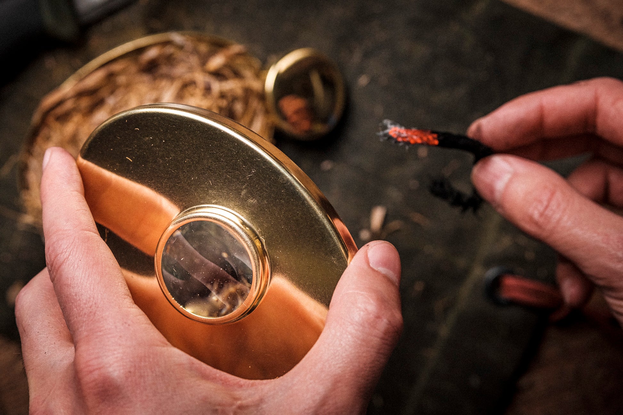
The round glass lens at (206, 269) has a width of 0.029 m.
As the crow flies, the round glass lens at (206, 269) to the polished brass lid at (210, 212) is 0.017 m.
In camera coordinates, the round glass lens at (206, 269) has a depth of 0.129 m.
